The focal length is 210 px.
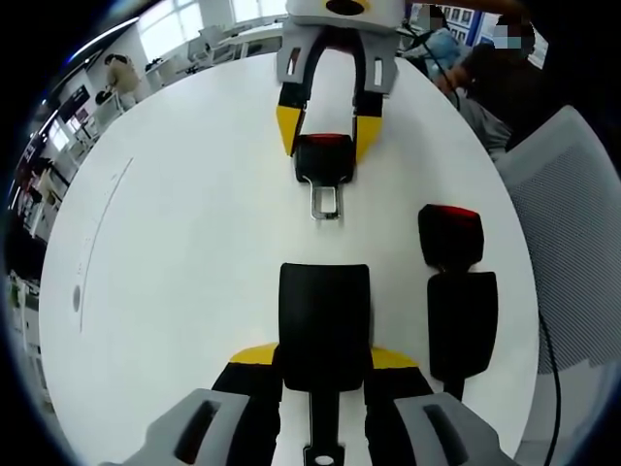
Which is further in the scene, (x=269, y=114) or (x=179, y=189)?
(x=269, y=114)

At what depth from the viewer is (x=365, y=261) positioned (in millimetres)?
147

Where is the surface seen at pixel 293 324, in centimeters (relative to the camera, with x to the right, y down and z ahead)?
(-1.4, 4.0, 10.0)

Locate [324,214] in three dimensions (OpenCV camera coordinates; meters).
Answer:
(0.004, -0.026, 0.159)

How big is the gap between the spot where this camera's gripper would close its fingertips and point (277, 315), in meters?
0.039

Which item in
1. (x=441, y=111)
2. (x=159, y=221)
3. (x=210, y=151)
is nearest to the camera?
(x=159, y=221)

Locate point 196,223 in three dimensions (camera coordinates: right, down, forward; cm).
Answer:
(-11.1, -2.1, 16.0)

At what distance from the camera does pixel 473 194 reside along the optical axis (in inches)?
6.75

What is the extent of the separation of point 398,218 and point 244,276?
5.10 inches

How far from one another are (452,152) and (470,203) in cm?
7.5

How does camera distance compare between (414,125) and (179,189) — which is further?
(414,125)

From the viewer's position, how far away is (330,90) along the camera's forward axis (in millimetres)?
241

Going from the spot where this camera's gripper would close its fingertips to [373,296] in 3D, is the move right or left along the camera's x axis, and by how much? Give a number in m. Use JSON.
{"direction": "right", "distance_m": 0.034}

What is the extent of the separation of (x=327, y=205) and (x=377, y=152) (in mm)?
84

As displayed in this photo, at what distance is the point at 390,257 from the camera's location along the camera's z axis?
0.485ft

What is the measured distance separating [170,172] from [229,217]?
0.409ft

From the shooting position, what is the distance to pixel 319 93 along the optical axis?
0.776 ft

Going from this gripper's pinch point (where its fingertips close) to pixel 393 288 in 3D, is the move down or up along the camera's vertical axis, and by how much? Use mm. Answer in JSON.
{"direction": "up", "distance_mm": 28}

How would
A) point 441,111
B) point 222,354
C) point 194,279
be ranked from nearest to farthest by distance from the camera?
point 222,354 < point 194,279 < point 441,111

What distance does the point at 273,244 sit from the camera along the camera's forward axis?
152 millimetres

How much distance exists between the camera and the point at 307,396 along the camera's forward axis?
0.112m

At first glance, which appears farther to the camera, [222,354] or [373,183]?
[373,183]

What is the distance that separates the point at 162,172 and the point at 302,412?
11.38 inches

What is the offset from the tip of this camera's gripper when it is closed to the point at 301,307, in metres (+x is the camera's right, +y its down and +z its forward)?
(-0.013, -0.026, -0.009)

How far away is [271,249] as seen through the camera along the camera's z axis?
5.94 inches

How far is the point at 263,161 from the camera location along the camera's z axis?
0.183 m

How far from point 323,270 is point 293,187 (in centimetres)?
8.9
